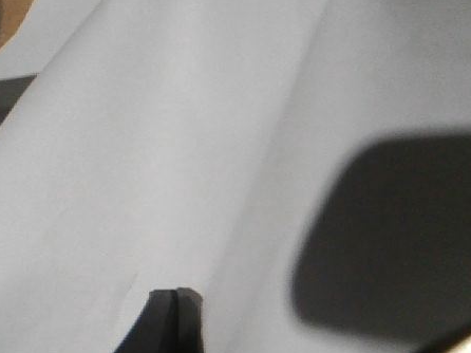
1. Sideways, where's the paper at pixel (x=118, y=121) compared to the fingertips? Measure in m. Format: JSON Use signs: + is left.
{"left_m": 0.023}
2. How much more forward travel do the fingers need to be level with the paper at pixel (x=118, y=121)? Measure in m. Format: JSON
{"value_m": 0.063}
